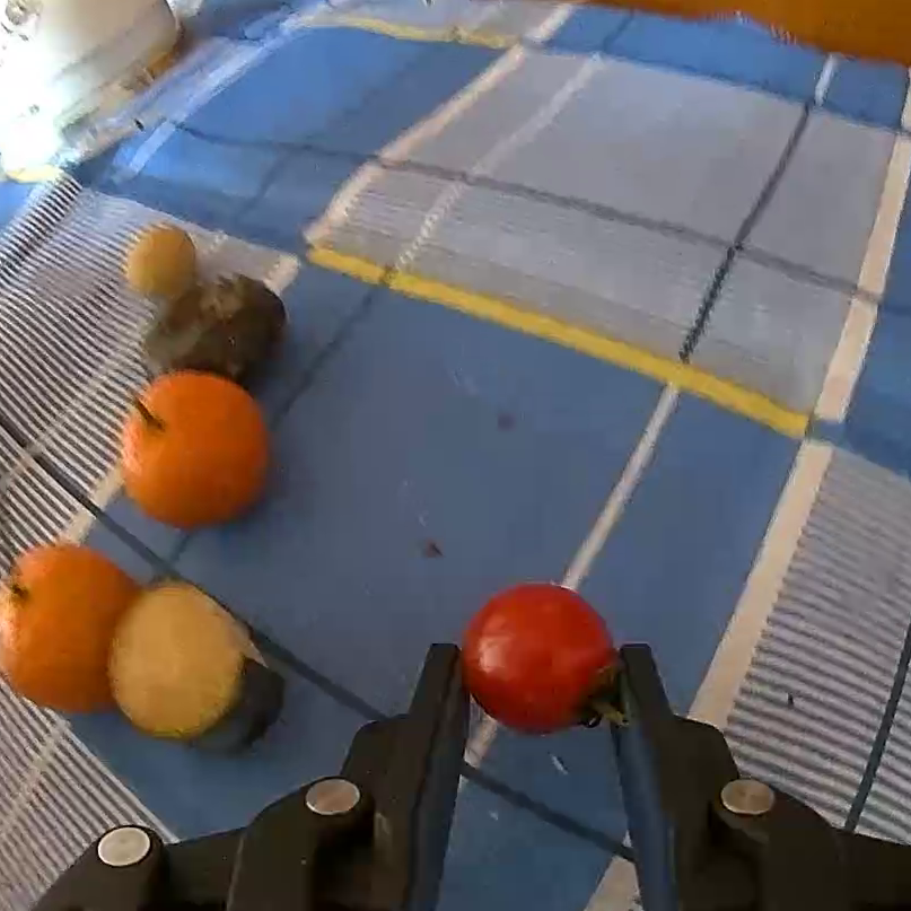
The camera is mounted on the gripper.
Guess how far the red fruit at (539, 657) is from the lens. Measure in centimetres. 10.6 cm.
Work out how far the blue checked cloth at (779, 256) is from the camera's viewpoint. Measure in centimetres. 19.1 cm.
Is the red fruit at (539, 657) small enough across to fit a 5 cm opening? Yes.
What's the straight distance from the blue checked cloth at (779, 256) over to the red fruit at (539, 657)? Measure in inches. 5.7 in.
